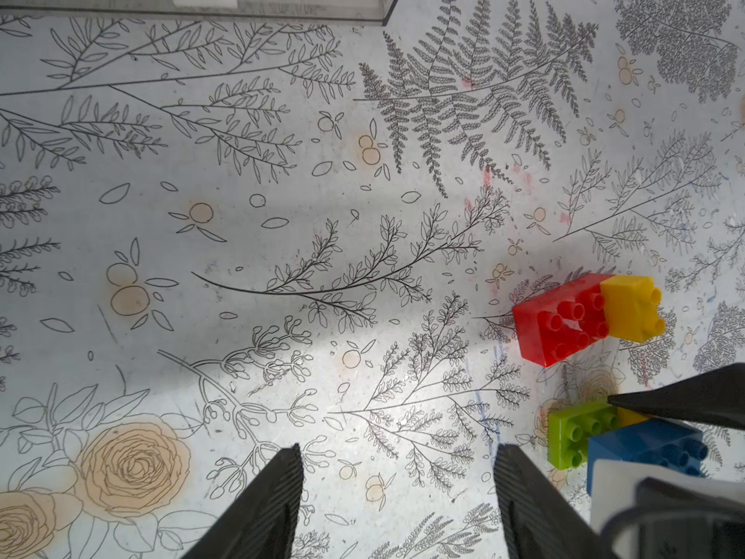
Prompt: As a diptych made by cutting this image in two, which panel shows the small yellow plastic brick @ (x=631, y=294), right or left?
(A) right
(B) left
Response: A

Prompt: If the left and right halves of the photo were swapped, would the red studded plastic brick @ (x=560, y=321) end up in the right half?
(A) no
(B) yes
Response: A

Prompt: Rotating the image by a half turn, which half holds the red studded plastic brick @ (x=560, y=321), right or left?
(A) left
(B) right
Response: A

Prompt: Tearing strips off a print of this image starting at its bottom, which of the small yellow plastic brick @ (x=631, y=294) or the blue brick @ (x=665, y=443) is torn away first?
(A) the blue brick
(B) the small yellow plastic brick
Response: A

